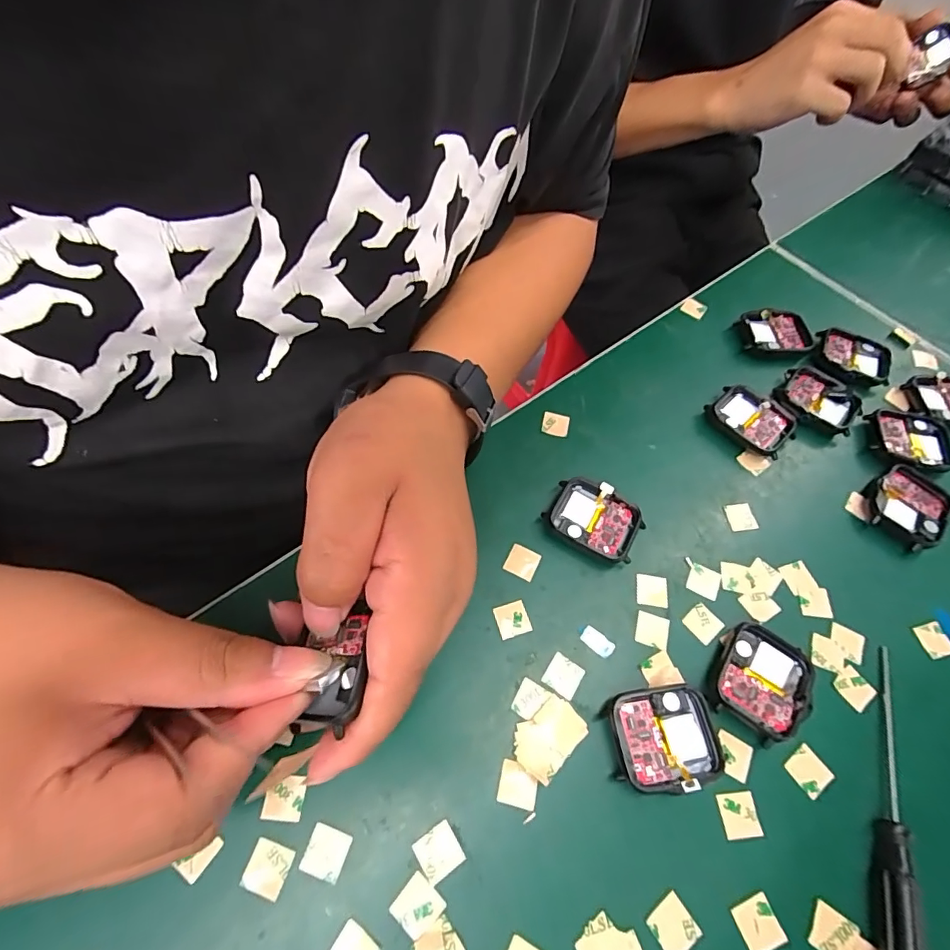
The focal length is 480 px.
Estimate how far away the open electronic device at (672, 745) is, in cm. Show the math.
Edges: (613, 738), (718, 738)
True span: about 4.5 cm
Span in the image = 718 - 613 = 105 px
Distance = focal length * true span / span in the image = 480 * 4.5 / 105 = 20.6 cm
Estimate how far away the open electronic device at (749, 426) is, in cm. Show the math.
Edges: (704, 406), (776, 457)
True span: about 5.4 cm
Span in the image = sqrt((776 - 704)^2 + (457 - 406)^2) = 88 px
Distance = focal length * true span / span in the image = 480 * 5.4 / 88 = 29.5 cm
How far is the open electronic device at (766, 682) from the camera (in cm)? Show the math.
Edges: (717, 651), (808, 714)
True span: about 5.1 cm
Span in the image = sqrt((808 - 717)^2 + (714 - 651)^2) = 111 px
Distance = focal length * true span / span in the image = 480 * 5.1 / 111 = 22.1 cm
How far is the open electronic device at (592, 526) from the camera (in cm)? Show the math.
Edges: (559, 483), (643, 529)
True span: about 5.0 cm
Span in the image = sqrt((643 - 559)^2 + (529 - 483)^2) = 96 px
Distance = focal length * true span / span in the image = 480 * 5.0 / 96 = 25.0 cm
